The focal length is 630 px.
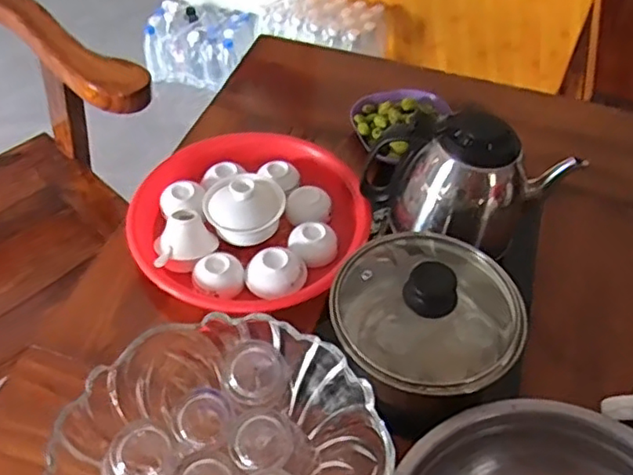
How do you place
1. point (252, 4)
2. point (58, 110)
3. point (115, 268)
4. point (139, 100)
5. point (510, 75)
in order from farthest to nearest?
point (252, 4) → point (510, 75) → point (58, 110) → point (139, 100) → point (115, 268)

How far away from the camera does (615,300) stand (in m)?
0.63

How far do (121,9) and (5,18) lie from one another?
1.06 meters

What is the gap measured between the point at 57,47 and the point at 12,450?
69.2cm

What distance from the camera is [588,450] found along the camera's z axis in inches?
19.58

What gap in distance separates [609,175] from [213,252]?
1.709 ft

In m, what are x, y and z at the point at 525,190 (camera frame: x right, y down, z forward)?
(0.204, -0.045, 0.614)

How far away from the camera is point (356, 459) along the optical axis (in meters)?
0.47

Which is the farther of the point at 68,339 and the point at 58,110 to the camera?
the point at 58,110

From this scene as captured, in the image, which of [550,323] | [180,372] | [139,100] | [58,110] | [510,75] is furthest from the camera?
[510,75]

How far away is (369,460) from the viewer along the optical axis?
0.46m

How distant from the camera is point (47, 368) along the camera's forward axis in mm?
584

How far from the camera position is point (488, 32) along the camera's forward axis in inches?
65.37

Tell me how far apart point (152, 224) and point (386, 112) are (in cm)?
31.3

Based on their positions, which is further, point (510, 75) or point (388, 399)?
point (510, 75)

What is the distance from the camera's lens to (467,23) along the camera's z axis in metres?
1.67

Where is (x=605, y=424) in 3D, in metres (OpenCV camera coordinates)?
(0.225, 0.146, 0.491)

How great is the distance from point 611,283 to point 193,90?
5.258 ft

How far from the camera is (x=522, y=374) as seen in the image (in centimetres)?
57.8

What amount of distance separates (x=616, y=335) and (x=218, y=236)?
0.41 meters

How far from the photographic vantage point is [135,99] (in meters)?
1.01

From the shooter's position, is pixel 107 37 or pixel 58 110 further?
pixel 107 37

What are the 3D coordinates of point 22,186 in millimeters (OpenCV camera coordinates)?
(-546, -94, 1171)
